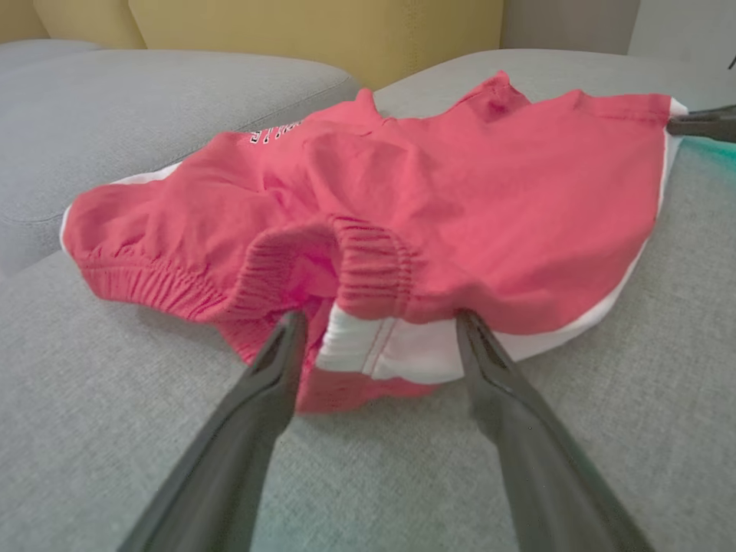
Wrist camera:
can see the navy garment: No
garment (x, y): (471, 207)
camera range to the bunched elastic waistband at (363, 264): 96 mm
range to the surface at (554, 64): 444 mm
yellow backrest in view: Yes
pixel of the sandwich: Sandwich not found
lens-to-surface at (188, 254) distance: 146 mm
